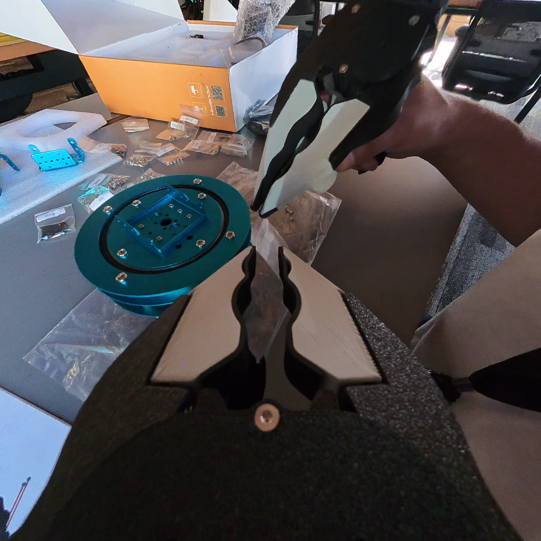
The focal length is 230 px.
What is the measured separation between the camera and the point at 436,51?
2876 mm

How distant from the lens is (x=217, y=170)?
0.33 metres

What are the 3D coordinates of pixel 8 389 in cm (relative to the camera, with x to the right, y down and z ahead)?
(-19.6, 8.9, 17.0)

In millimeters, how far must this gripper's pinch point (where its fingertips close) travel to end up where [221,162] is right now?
254

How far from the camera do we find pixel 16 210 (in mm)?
280

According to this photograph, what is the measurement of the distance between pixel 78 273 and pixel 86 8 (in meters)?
0.70

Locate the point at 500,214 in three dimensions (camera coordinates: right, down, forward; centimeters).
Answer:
(24.2, -5.9, 23.9)

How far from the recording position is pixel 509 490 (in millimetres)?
117

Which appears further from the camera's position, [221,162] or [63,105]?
[63,105]

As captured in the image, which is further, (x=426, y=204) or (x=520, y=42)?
(x=520, y=42)

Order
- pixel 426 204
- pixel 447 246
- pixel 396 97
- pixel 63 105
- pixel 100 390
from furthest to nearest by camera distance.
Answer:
pixel 63 105, pixel 426 204, pixel 447 246, pixel 396 97, pixel 100 390

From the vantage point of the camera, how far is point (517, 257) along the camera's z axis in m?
0.17

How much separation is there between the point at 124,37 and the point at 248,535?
713mm

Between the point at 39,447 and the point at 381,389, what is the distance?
219mm

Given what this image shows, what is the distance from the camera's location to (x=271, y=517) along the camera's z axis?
3.8cm

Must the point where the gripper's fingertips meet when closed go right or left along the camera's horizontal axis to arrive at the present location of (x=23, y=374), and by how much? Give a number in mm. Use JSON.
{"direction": "left", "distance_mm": 191}

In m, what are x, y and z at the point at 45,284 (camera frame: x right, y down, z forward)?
(-0.221, 0.014, 0.222)

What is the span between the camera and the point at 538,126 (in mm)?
2014

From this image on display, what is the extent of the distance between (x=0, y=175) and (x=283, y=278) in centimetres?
46.2

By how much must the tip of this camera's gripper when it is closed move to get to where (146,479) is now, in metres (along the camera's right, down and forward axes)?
(-0.023, 0.054, -0.110)

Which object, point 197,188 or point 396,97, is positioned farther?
point 197,188

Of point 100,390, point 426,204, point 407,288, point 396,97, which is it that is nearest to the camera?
point 100,390

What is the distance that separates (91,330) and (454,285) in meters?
1.35

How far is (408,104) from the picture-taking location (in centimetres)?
18.2

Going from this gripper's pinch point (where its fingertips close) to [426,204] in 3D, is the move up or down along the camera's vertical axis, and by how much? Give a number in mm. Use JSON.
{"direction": "up", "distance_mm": 69}

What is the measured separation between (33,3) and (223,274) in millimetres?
589

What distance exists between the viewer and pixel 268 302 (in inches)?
8.20
